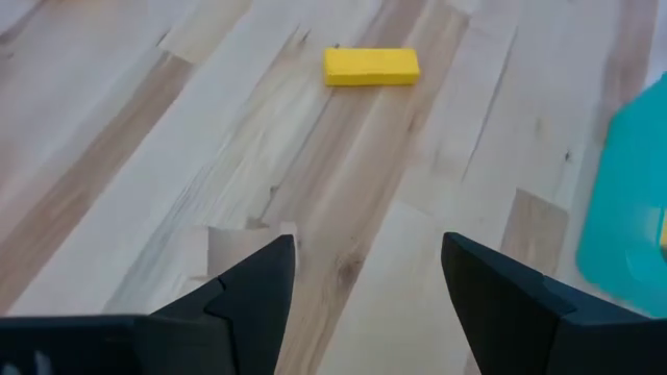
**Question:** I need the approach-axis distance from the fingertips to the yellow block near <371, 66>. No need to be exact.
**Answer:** 0.18 meters

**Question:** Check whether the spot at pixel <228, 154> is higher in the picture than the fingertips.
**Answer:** yes

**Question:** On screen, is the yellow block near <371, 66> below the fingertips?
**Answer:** no

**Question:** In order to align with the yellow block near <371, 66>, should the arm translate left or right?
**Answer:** right

